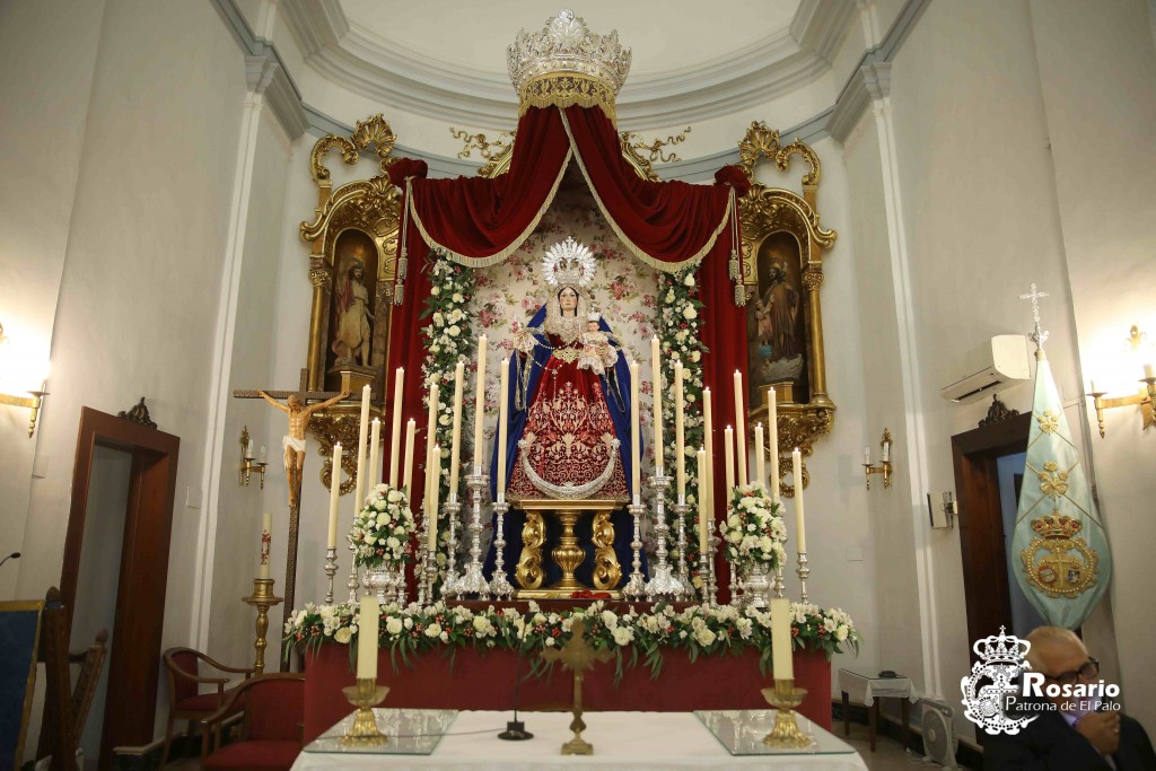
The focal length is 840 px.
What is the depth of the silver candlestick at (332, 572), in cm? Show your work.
Endpoints: (331, 547), (331, 604)
Physical size ≈ 30.5 cm
Size in the image = 604 - 547 = 57 px
Depth = focal length × physical size / size in the image = 840 × 30.5 / 57 = 449.5 cm
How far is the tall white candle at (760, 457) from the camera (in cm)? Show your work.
Endpoints: (758, 422), (761, 486)
Physical size ≈ 37.9 cm
Size in the image = √((761 - 758)² + (486 - 422)²) = 64 px
Depth = focal length × physical size / size in the image = 840 × 37.9 / 64 = 497.4 cm
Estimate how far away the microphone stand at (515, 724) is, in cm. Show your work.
Endpoints: (518, 653), (529, 739)
Physical size ≈ 27.6 cm
Size in the image = √((529 - 518)² + (739 - 653)²) = 87 px
Depth = focal length × physical size / size in the image = 840 × 27.6 / 87 = 266.5 cm
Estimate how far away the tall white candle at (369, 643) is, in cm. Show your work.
Endpoints: (370, 595), (366, 680)
Physical size ≈ 26.8 cm
Size in the image = √((370 - 366)² + (680 - 595)²) = 85 px
Depth = focal length × physical size / size in the image = 840 × 26.8 / 85 = 264.8 cm
